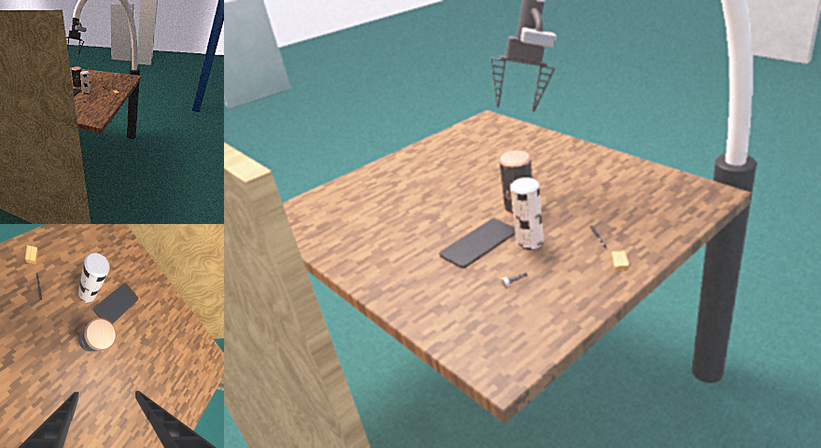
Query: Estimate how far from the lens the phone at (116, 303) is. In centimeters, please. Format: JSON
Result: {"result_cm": 37.6}
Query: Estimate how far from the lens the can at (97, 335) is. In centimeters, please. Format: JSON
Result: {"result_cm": 22.0}
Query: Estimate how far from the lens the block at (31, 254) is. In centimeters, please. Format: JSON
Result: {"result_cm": 29.3}
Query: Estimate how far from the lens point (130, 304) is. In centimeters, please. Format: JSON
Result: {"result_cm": 39.7}
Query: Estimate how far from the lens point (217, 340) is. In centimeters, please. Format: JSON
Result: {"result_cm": 162.5}
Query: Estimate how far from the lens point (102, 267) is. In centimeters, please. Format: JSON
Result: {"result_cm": 23.1}
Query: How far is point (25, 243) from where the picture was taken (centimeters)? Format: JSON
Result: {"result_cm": 30.3}
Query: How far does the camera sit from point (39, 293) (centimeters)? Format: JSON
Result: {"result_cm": 29.3}
